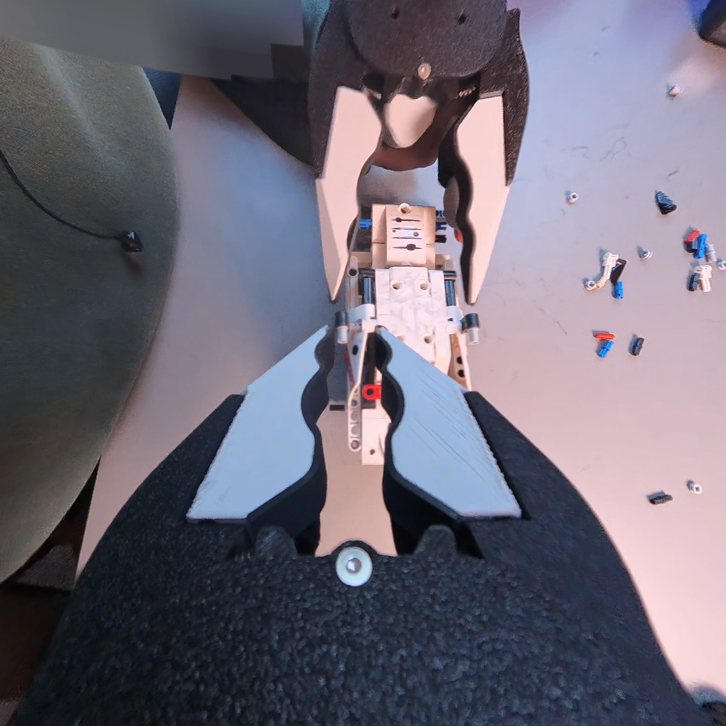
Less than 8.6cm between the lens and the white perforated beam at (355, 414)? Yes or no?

no

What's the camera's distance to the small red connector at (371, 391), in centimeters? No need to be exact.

18cm

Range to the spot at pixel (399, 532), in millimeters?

242mm

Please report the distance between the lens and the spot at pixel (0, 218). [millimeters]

144mm

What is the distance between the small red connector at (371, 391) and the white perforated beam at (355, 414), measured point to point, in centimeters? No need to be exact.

2cm

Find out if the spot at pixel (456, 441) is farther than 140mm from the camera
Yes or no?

no

